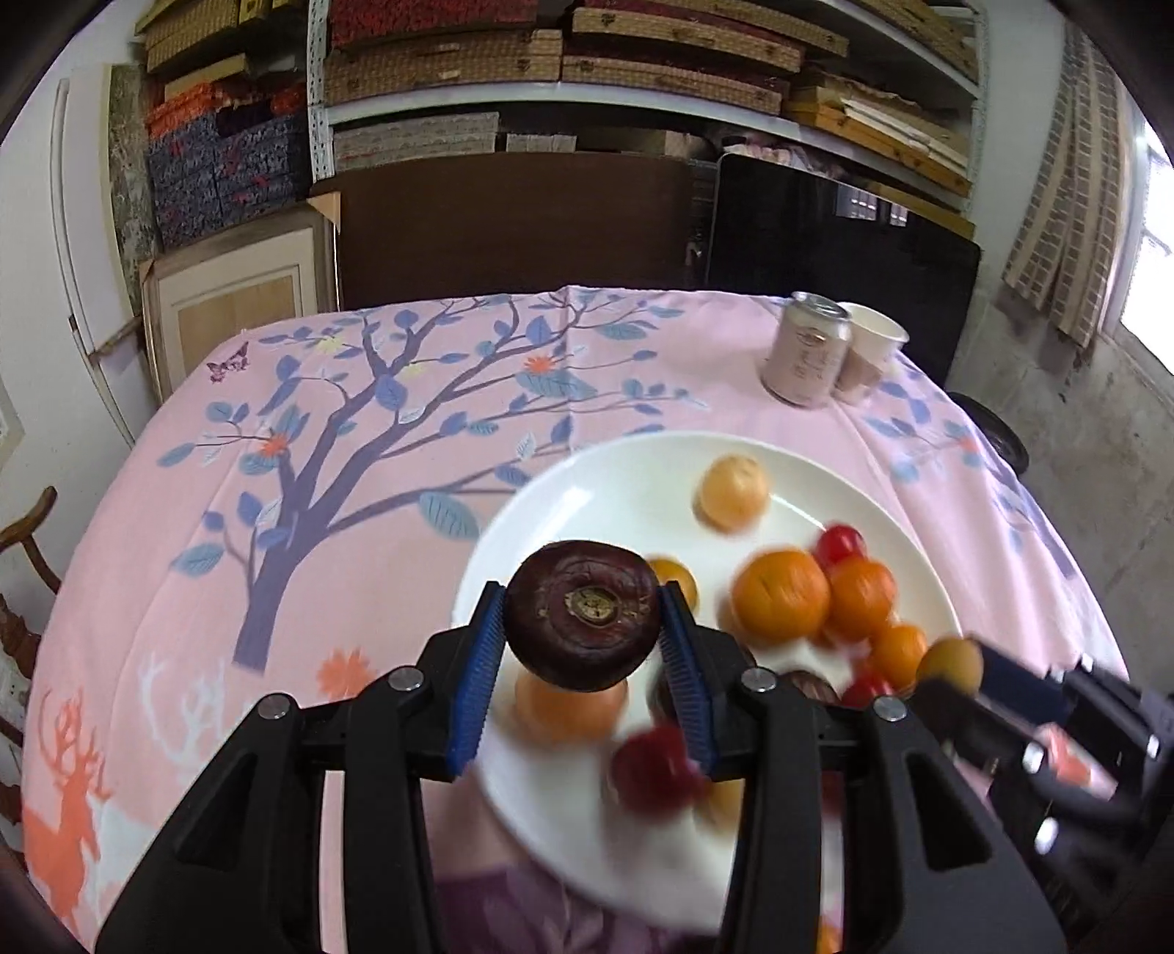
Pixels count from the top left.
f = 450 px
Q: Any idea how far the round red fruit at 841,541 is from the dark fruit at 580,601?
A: roughly 0.179 m
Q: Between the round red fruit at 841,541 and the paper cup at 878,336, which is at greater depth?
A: The paper cup.
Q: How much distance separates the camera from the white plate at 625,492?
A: Around 0.250 m.
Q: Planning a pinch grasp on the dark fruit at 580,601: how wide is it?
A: Around 0.039 m, I'd say.
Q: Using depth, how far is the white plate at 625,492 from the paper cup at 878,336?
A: Best guess: 0.279 m.
